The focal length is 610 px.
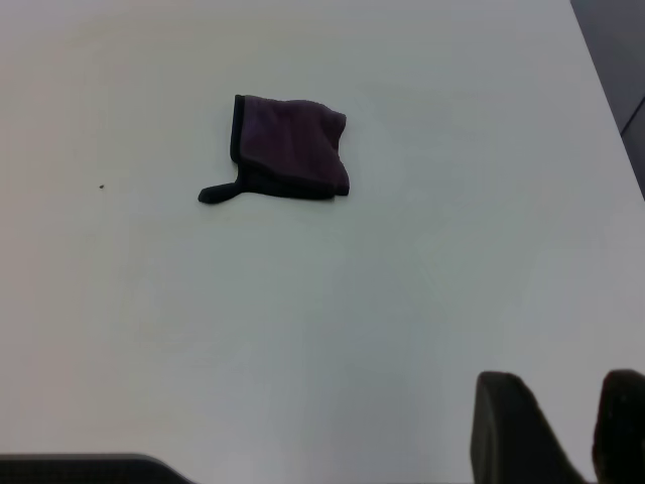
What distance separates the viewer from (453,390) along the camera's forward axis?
49.1 centimetres

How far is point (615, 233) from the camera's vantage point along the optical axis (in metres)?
0.581

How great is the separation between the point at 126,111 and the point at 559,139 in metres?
0.449

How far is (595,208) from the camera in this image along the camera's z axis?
1.954ft

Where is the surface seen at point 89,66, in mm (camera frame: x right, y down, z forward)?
(-246, -196, 669)

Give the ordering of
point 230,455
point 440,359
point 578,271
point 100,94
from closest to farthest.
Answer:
1. point 230,455
2. point 440,359
3. point 578,271
4. point 100,94

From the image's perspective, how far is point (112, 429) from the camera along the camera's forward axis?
0.464 meters

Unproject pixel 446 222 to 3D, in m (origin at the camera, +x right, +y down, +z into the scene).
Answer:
(0.123, -0.024, 0.579)

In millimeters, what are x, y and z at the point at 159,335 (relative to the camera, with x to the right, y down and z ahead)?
(-129, 72, 506)

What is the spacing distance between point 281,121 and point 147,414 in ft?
1.015

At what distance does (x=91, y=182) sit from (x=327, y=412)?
1.024 ft

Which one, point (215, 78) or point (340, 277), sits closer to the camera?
point (340, 277)

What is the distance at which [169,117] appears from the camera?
2.079 ft

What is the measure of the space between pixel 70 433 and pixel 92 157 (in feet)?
0.879

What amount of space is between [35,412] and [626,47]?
0.848 m

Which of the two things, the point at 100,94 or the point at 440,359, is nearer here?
the point at 440,359

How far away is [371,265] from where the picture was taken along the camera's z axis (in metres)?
0.550

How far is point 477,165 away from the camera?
61.8 cm

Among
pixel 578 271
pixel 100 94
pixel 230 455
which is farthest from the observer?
pixel 100 94

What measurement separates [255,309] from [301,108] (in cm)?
22.1

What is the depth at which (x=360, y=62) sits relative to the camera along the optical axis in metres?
0.691

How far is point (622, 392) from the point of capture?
0.119m

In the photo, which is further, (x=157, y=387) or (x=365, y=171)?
(x=365, y=171)
